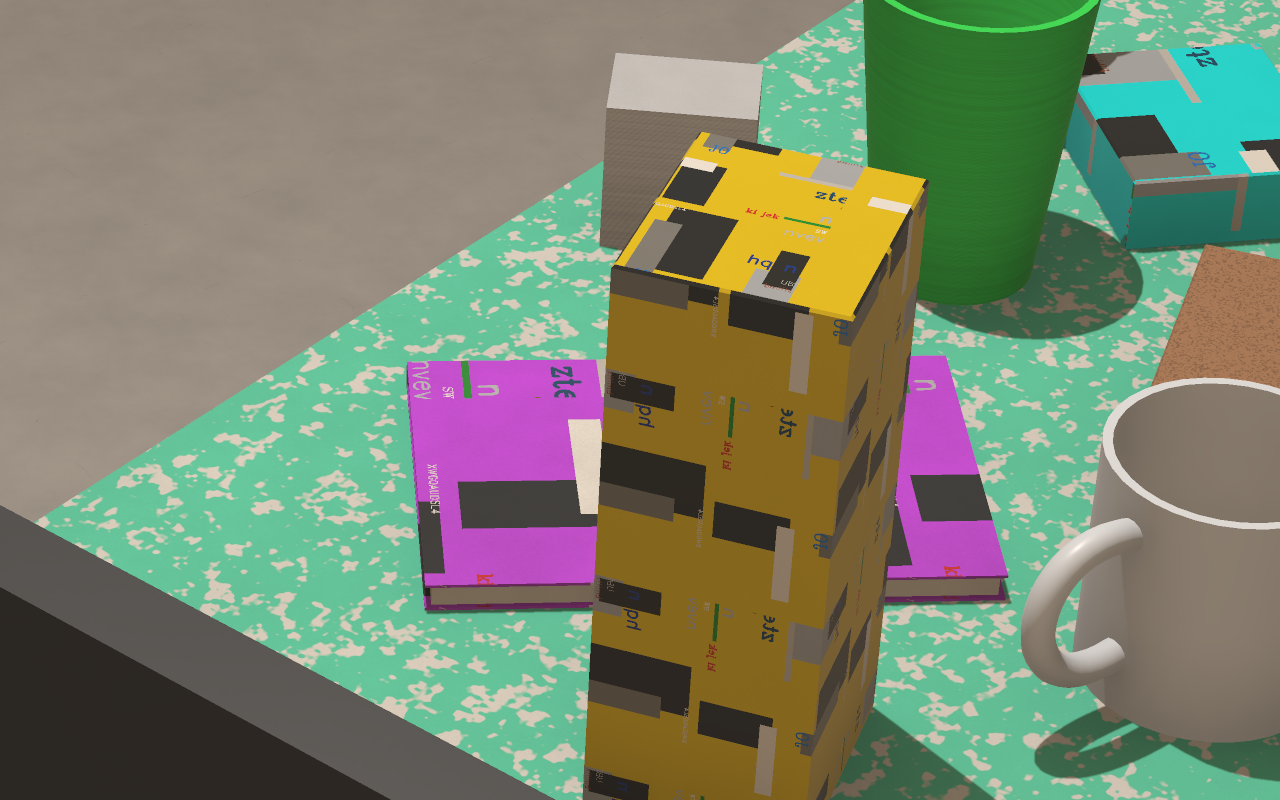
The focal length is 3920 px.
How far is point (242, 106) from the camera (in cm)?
314.3
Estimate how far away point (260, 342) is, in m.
2.86
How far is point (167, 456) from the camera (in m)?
1.22
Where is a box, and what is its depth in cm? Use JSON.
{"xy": [749, 474], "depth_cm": 101.1}
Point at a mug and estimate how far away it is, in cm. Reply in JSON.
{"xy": [1174, 569], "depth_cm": 109.9}
